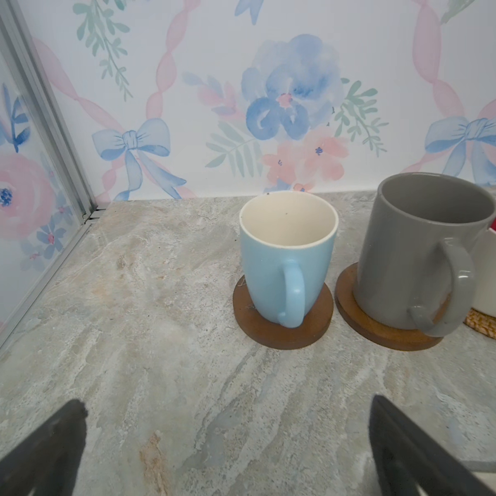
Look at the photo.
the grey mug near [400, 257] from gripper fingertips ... 7.9in.
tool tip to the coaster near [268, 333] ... 7.5in.
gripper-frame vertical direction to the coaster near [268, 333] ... Down.
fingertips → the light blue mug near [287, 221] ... 8.4in.
